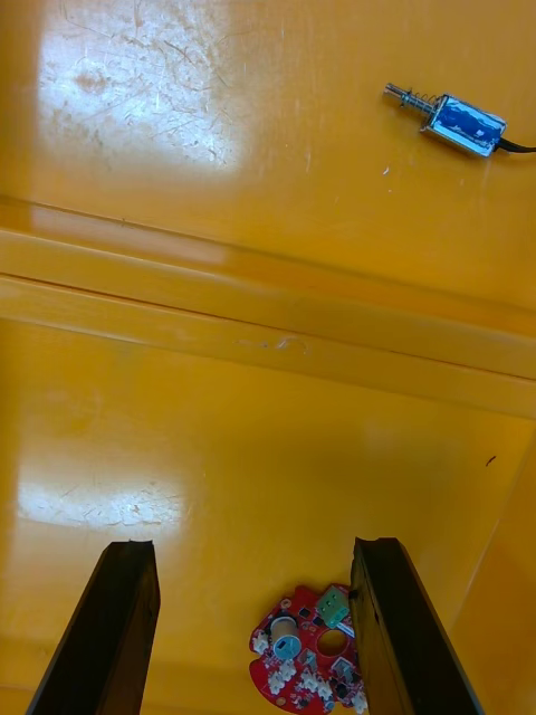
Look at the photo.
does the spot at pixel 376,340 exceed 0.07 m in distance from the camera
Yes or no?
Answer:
Yes
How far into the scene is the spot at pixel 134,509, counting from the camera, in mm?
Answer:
246 mm or so.
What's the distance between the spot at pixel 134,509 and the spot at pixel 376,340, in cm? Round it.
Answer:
17 cm
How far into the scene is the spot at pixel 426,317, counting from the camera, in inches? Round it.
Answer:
The depth is 6 in.
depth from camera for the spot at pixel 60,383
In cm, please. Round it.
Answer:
Estimated at 22 cm.
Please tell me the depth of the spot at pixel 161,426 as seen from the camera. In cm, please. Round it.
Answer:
Roughly 23 cm from the viewpoint.
